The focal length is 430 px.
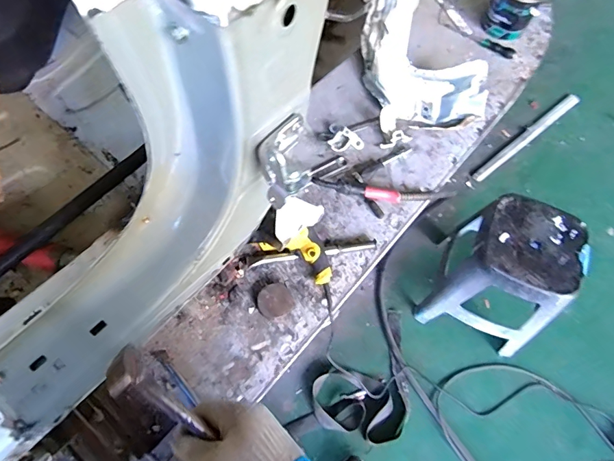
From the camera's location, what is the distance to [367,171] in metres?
1.216

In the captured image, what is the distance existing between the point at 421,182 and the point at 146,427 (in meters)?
0.908

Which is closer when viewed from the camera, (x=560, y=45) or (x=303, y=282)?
(x=303, y=282)

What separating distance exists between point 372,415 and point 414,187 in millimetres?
751

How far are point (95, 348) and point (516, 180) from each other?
5.811ft

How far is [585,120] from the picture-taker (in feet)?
6.832

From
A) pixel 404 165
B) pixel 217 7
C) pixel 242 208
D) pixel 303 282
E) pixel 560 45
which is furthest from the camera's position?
pixel 560 45

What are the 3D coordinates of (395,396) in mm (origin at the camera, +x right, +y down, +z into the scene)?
(294, 551, 1434)

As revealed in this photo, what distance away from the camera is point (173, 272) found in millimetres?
563

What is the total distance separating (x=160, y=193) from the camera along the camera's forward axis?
0.533 metres

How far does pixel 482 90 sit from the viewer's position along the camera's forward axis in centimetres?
127.4

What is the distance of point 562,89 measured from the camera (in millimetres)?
2137

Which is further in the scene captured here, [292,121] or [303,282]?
[303,282]

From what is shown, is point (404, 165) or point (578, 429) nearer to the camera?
point (404, 165)

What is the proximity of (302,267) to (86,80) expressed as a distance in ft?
2.021

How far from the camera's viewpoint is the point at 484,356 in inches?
60.35

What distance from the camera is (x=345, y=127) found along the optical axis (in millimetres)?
1246

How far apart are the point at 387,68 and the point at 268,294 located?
2.635 ft

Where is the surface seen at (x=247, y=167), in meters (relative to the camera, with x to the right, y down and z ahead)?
(-0.069, -0.073, 0.502)

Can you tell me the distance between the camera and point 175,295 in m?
0.587

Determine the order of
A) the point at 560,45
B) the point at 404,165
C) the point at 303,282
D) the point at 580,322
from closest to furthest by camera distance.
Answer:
the point at 303,282 < the point at 404,165 < the point at 580,322 < the point at 560,45

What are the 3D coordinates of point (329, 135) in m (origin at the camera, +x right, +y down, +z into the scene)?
(0.065, -0.278, 1.266)

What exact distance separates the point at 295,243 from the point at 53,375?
2.027 feet
